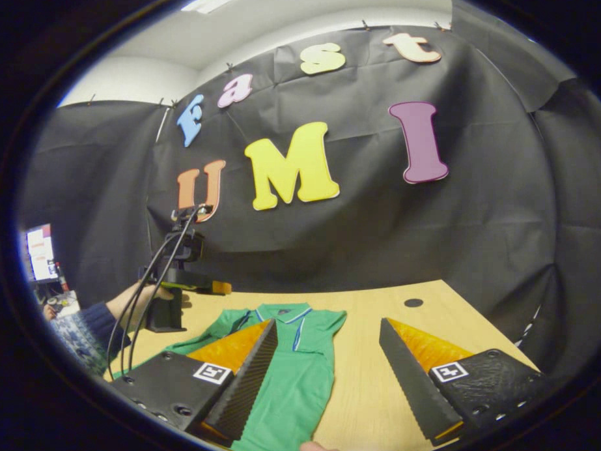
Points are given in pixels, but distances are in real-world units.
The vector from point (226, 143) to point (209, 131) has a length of 0.18 m.
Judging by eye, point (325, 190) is 0.67 m from the camera.
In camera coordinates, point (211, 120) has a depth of 0.90 m.
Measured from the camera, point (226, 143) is 0.85 m away.
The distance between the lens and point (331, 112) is 0.64 m.
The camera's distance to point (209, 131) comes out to 0.90 m.
